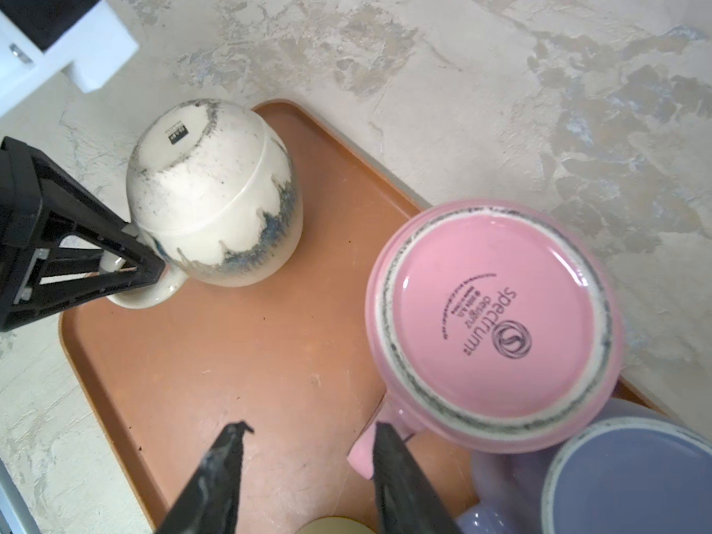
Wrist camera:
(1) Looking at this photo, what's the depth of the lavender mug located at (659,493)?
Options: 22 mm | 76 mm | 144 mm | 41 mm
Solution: 144 mm
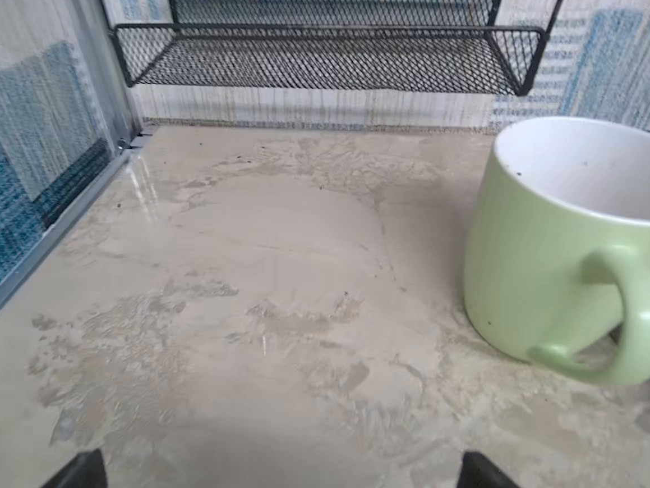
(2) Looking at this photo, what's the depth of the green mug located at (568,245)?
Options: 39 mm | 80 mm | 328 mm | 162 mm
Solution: 162 mm
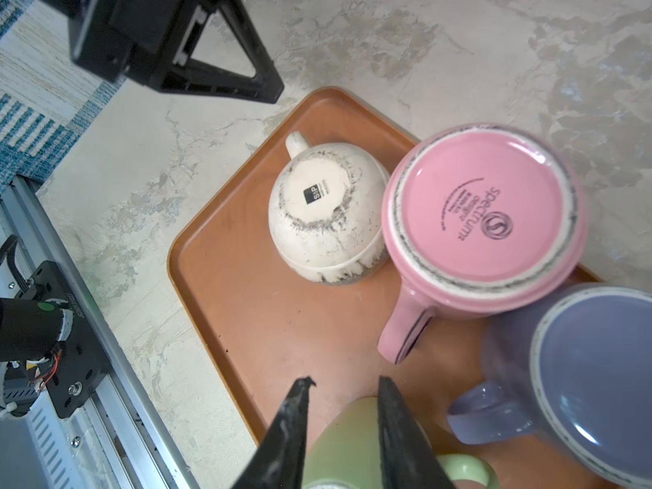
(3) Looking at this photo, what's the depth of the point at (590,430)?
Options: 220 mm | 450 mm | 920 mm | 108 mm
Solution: 108 mm
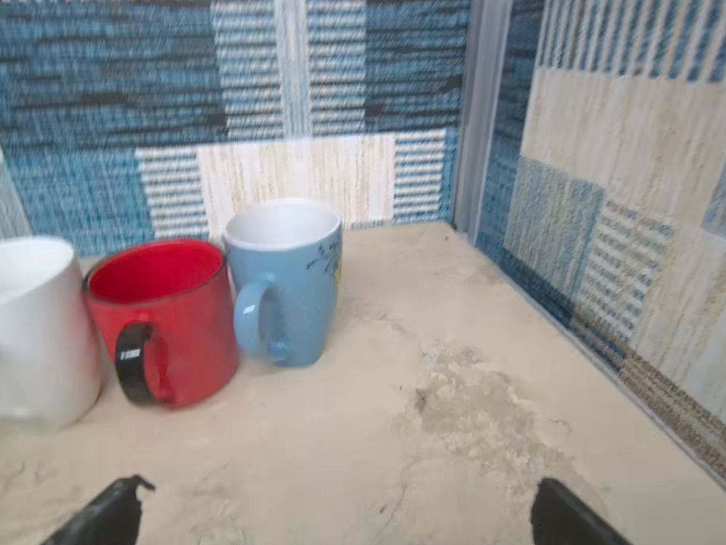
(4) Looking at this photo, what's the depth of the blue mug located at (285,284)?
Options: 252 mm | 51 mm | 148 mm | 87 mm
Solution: 252 mm
